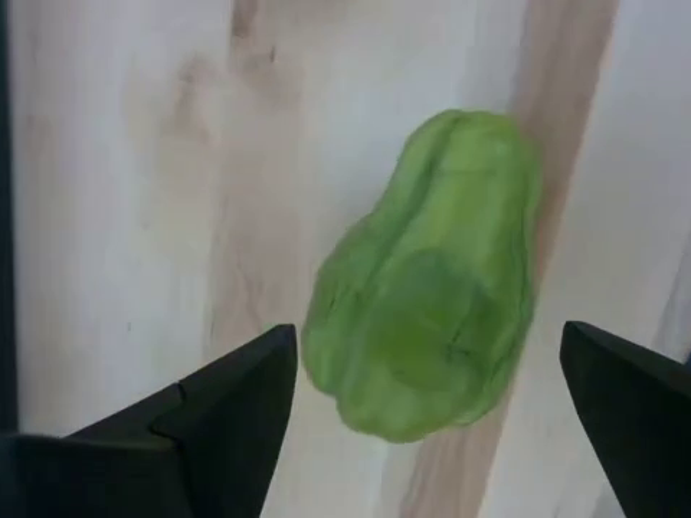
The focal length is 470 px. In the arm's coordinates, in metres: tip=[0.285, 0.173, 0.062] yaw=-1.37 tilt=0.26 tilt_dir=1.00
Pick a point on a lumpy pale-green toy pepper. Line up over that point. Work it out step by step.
Lumpy pale-green toy pepper: at (428, 300)
Going straight down, the gripper lands at: (434, 327)
Offset right in the picture: about -0.003 m
Offset up in the picture: about 0.008 m
Picture right, in the arm's axes = (cos(yaw), sin(yaw)) = (cos(-1.37), sin(-1.37)) = (0.199, -0.980)
Picture up, in the arm's axes = (-sin(yaw), cos(yaw)) = (0.980, 0.199)
Move = offset right * picture right + offset up * picture up = -0.003 * (0.199, -0.980) + 0.008 * (0.980, 0.199) = (0.007, 0.005) m
Target = tip + move = (0.285, 0.173) + (0.007, 0.005) = (0.292, 0.178) m
Distance to move = sqrt(0.007^2 + 0.005^2) = 0.009 m
Lined up already (within 0.02 m)? 0.009 < 0.02, so yes
